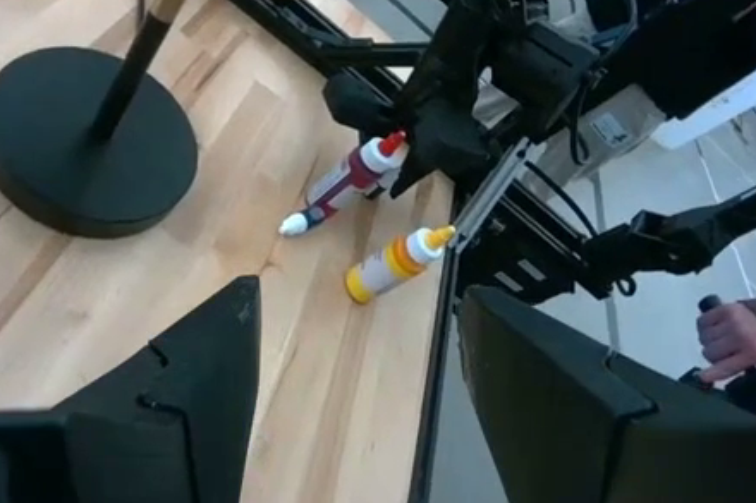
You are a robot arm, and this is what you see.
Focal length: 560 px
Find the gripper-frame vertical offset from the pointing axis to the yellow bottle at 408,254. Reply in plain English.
For the arm to point straight at the yellow bottle at 408,254, its up/down shift in the gripper's frame is 136 mm down.
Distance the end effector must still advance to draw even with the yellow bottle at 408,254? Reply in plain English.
The forward distance from the fingertips along the gripper's axis to the yellow bottle at 408,254 is 315 mm.
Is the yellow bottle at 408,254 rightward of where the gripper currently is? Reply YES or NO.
YES.
